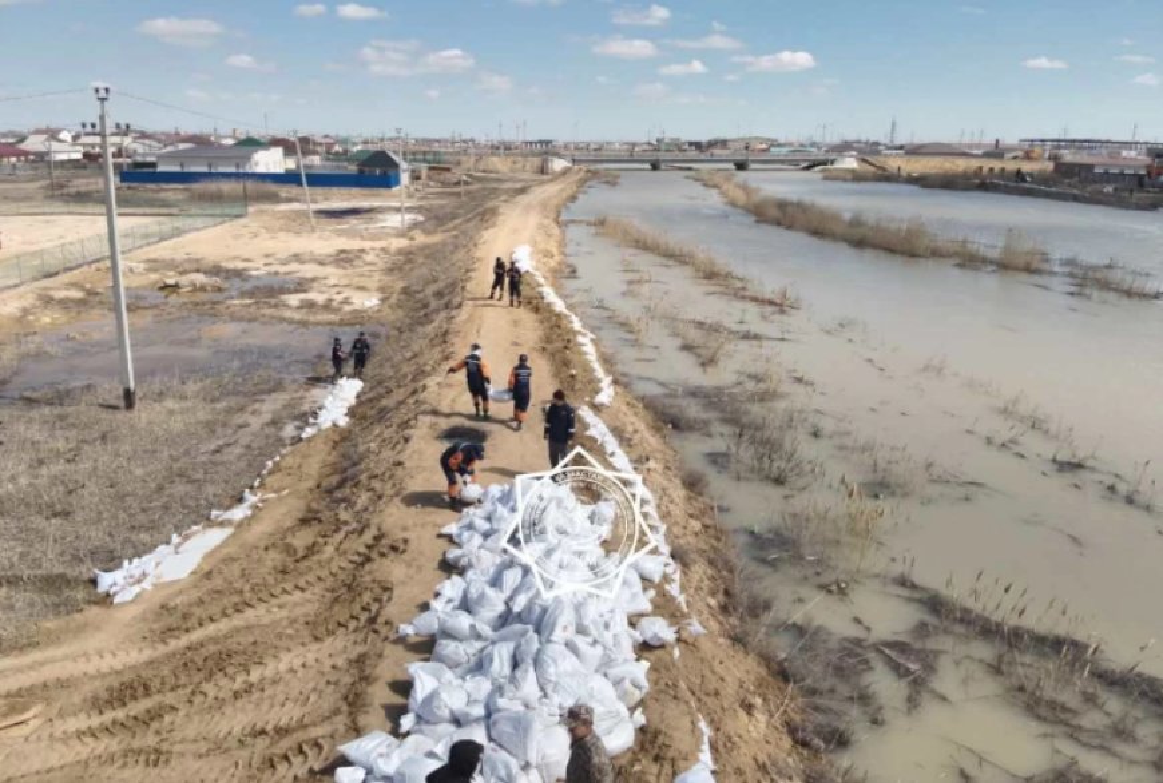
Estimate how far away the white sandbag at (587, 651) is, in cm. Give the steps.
Endpoints: (566, 641), (601, 664)
True size ≈ 31.9 cm
Size in the image = √((601 - 566)² + (664 - 641)²) = 42 px
Focal length ≈ 830 px
Depth = focal length × true size / size in the image = 830 × 31.9 / 42 = 630.4 cm
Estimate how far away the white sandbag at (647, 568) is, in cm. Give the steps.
Endpoints: (630, 567), (665, 567)
True size ≈ 35.0 cm
Size in the image = 665 - 630 = 35 px
Depth = focal length × true size / size in the image = 830 × 35.0 / 35 = 830.0 cm
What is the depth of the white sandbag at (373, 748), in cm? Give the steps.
Endpoints: (348, 761), (398, 740)
True size ≈ 36.2 cm
Size in the image = √((398 - 348)² + (761 - 740)²) = 54 px
Depth = focal length × true size / size in the image = 830 × 36.2 / 54 = 556.4 cm
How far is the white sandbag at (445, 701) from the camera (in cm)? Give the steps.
Endpoints: (419, 703), (466, 703)
True size ≈ 33.2 cm
Size in the image = 466 - 419 = 47 px
Depth = focal length × true size / size in the image = 830 × 33.2 / 47 = 586.3 cm
